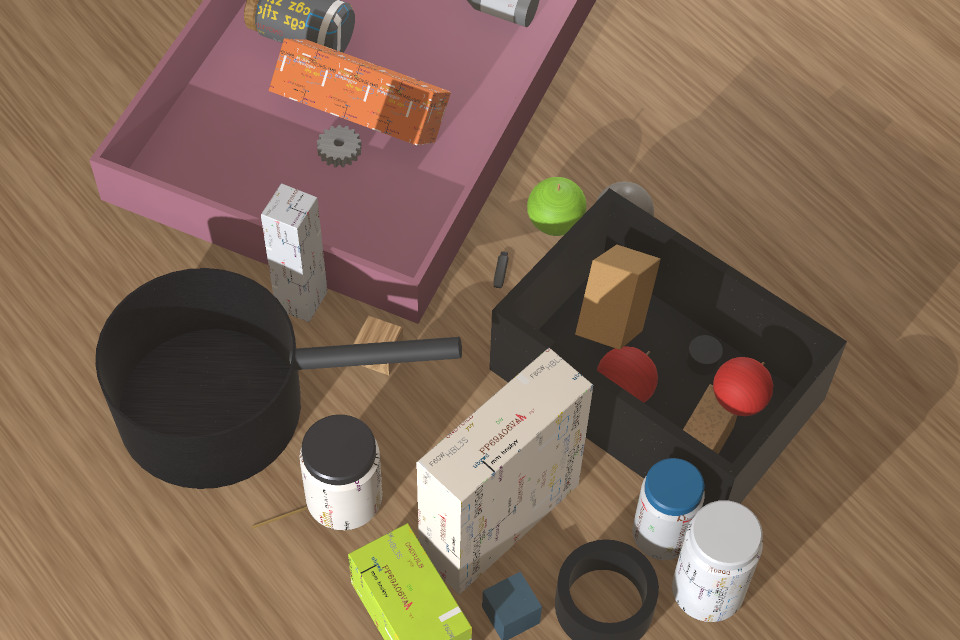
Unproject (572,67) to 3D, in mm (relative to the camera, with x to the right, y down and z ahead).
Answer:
(112, -306, 2065)

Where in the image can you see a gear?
[342,140]

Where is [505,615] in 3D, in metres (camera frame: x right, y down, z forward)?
(0.025, 0.285, 1.646)

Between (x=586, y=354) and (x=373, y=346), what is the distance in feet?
0.87

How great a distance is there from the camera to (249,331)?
1.84 meters

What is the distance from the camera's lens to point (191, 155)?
6.498 feet

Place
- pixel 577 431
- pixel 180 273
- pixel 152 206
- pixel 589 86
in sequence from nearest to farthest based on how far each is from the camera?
pixel 577 431
pixel 180 273
pixel 152 206
pixel 589 86

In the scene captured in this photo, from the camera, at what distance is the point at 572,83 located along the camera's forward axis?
6.731ft

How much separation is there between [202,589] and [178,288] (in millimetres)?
315

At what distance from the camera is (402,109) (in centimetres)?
192.5

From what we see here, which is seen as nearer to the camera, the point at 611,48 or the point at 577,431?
the point at 577,431

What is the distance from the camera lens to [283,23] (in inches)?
79.46

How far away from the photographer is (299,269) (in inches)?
70.06

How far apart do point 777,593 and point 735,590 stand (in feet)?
0.33

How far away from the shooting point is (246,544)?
67.95 inches

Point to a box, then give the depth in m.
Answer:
(502, 469), 1.549 m

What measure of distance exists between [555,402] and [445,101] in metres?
0.52

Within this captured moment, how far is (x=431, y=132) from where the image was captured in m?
1.96

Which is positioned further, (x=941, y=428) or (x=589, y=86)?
(x=589, y=86)
